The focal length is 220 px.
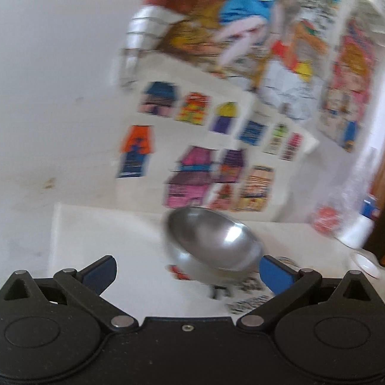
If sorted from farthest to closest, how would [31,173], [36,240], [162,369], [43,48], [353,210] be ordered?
[353,210]
[36,240]
[31,173]
[43,48]
[162,369]

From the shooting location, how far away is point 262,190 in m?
0.439

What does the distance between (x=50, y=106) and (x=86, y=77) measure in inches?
2.34

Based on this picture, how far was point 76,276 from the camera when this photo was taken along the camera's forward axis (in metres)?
0.091

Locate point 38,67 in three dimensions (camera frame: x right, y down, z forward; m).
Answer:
(-0.193, -0.162, 0.195)

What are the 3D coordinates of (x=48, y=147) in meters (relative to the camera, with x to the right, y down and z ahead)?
(-0.193, -0.063, 0.250)

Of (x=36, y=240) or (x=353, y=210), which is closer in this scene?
(x=36, y=240)

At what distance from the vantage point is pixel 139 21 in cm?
21.7

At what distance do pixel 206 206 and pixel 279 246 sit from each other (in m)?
0.162

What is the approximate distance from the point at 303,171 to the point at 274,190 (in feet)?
0.326

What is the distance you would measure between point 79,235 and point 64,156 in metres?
0.110

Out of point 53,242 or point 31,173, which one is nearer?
point 53,242

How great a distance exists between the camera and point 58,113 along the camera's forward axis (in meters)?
0.237

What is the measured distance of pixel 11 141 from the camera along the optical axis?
0.722ft

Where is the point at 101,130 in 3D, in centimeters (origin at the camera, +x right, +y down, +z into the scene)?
(-12.2, -8.4, 27.2)

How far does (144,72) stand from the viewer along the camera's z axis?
257 mm

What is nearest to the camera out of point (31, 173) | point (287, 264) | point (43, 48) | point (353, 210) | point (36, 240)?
point (43, 48)

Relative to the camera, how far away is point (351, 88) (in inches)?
16.69

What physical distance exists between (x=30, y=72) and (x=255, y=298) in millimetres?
408

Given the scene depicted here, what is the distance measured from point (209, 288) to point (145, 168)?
191 millimetres

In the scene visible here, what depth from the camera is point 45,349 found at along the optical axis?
36 millimetres

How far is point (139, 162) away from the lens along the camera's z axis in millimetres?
314
